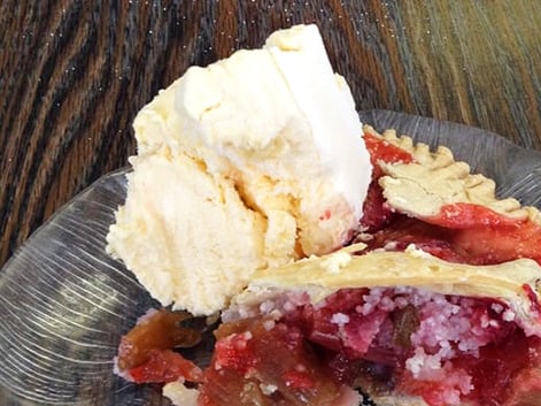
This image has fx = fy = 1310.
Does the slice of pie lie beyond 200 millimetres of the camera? Yes.
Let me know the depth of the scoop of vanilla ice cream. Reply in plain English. The scoop of vanilla ice cream appears at a camera distance of 350 millimetres.
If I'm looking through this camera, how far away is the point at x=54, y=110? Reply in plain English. The point at x=54, y=110 sits 468 millimetres from the camera.
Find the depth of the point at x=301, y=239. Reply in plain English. Measured from the camera, the point at x=301, y=239 is 363 millimetres away.
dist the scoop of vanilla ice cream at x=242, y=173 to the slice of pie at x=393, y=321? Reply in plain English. As the crow flies, the scoop of vanilla ice cream at x=242, y=173 to the slice of pie at x=393, y=321 is 58 millimetres.
